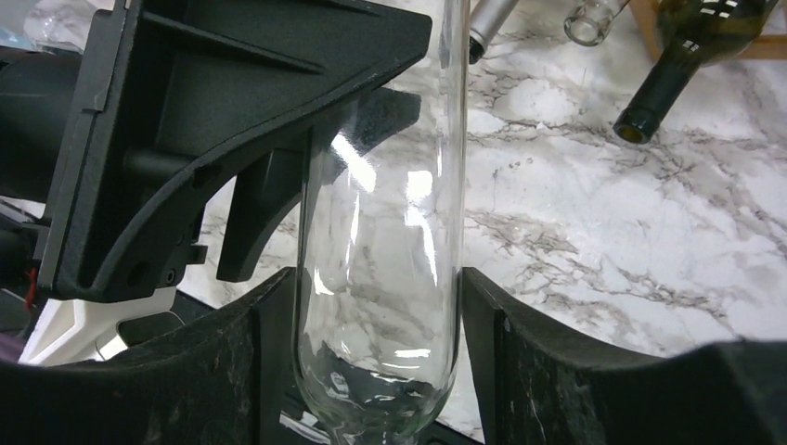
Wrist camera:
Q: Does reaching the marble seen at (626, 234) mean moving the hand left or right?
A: right
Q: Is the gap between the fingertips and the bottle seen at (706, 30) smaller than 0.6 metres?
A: yes
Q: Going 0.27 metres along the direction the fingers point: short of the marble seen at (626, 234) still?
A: no
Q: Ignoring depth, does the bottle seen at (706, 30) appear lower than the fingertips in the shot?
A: no
